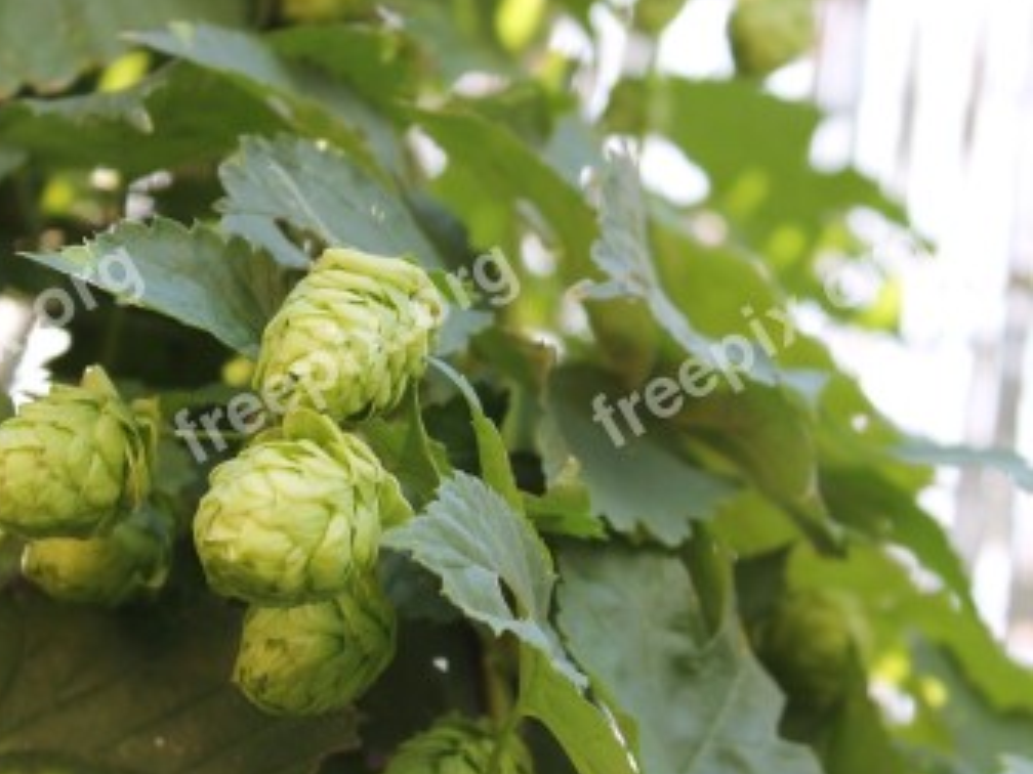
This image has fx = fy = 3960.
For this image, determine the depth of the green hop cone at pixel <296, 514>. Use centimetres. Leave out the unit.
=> 55.2
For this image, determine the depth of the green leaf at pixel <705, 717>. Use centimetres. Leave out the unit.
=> 64.3
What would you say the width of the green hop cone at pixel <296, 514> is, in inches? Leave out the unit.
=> 1.1
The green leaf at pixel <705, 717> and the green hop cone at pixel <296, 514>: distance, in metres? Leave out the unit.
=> 0.116
